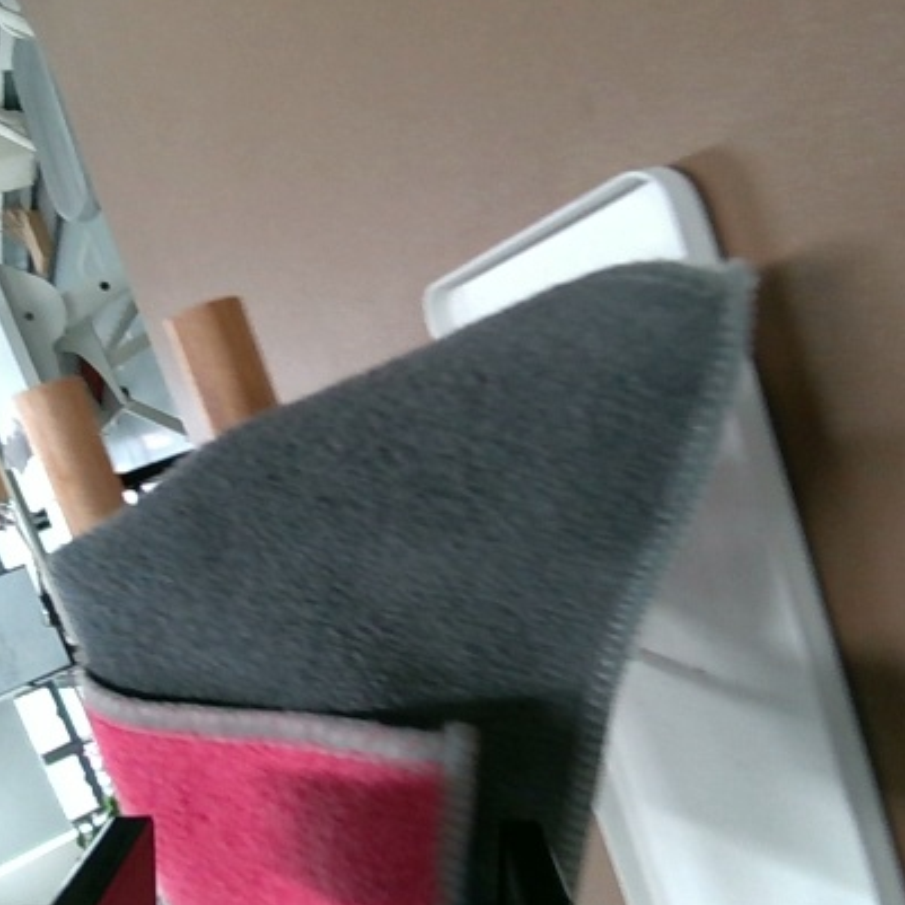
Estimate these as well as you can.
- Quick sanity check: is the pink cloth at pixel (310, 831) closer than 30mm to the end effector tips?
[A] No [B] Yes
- [B] Yes
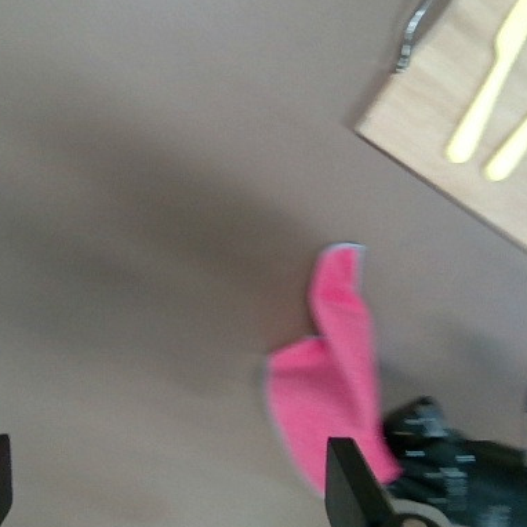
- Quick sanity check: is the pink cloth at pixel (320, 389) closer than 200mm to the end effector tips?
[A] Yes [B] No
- [B] No
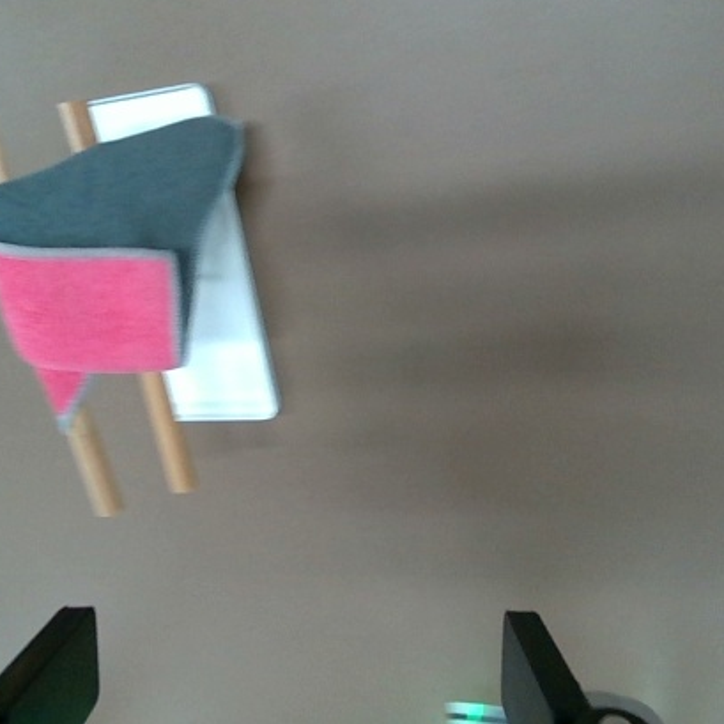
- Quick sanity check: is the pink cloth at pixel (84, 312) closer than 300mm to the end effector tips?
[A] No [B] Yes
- [B] Yes
